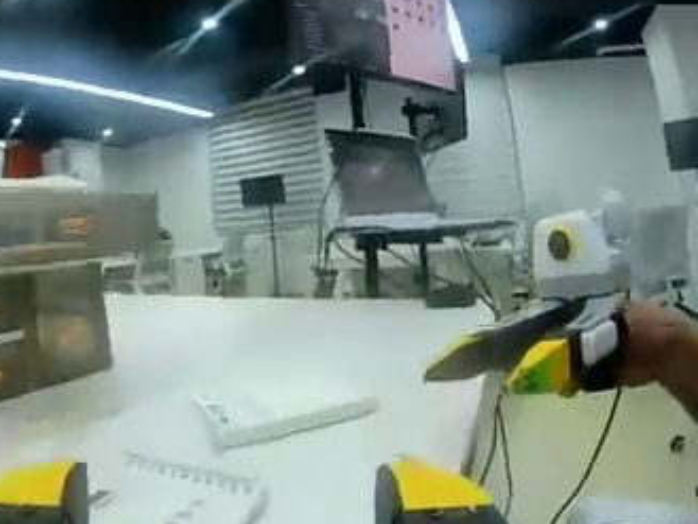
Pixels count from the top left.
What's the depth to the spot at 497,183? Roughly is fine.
About 455 cm.

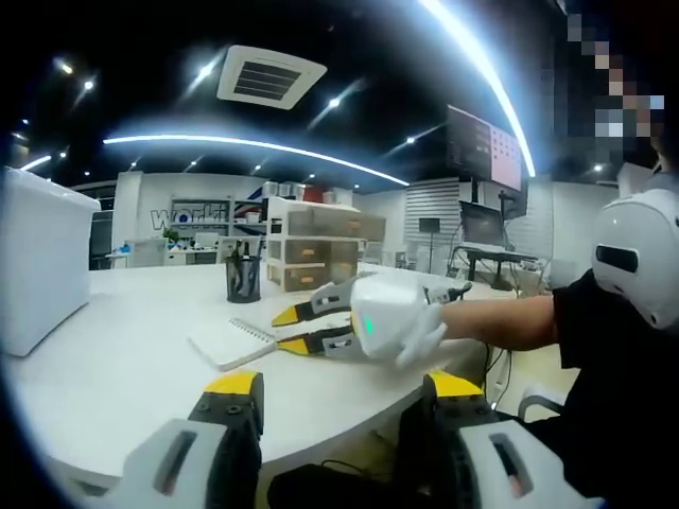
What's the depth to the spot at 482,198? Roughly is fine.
About 415 cm.

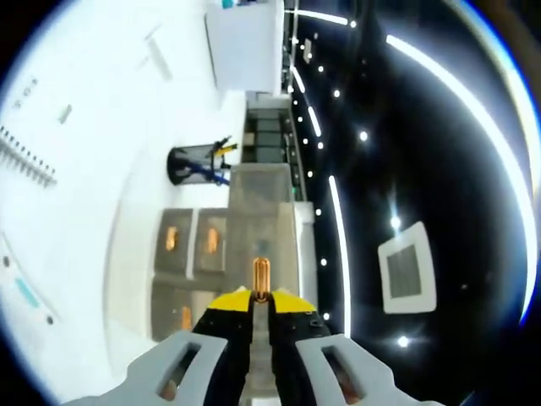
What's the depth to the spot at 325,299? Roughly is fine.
About 430 cm.

